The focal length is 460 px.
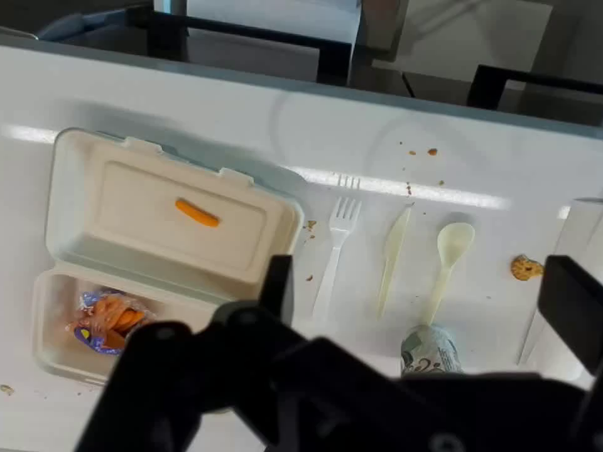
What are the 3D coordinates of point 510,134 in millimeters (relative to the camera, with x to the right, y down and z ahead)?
(189, -83, 408)

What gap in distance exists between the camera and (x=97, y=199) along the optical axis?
18.56 inches

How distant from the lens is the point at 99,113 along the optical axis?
0.430 metres

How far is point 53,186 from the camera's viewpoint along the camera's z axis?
43.5cm

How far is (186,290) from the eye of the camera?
0.483 m

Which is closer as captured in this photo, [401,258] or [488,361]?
[401,258]

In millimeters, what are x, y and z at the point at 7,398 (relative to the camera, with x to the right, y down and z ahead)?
(-395, 233, 646)

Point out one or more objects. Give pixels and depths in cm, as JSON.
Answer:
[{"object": "loose orange stick", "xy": [197, 214], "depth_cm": 46.7}]

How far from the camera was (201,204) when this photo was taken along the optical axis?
46.5 cm

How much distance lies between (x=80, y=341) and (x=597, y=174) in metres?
0.598

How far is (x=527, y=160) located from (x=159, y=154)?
0.340 m

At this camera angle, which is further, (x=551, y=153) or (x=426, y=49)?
(x=426, y=49)

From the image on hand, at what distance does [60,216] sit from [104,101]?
0.122 meters

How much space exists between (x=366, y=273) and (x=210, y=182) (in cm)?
18.9

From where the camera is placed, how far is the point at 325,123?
41.7 cm

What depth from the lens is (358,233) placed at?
472mm

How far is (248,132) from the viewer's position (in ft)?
1.402

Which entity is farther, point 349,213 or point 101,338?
point 101,338
